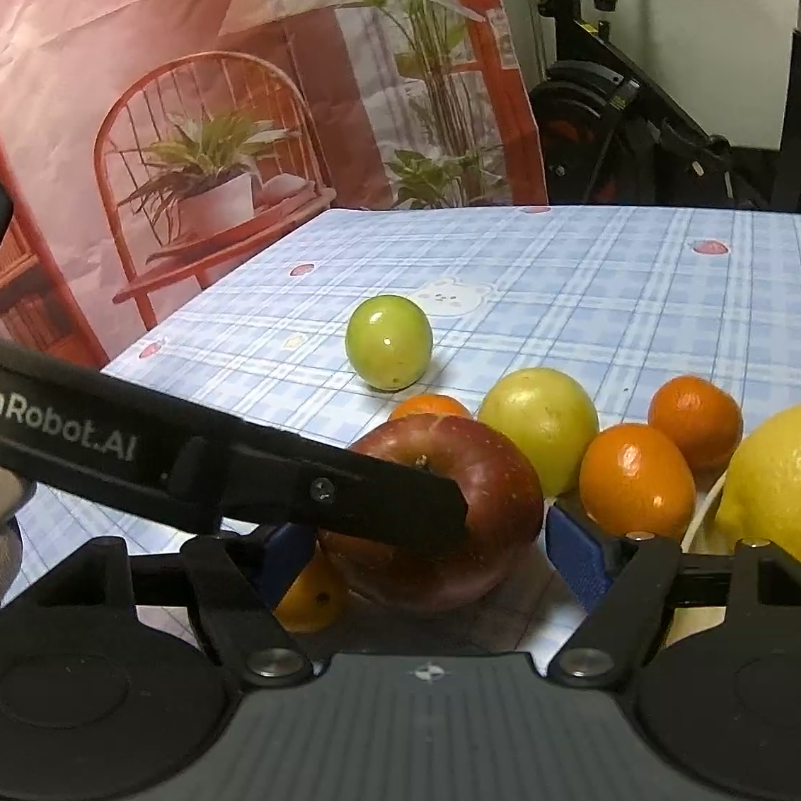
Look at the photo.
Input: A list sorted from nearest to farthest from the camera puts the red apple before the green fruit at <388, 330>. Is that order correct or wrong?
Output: correct
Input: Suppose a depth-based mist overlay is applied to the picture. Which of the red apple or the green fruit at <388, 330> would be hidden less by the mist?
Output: the red apple
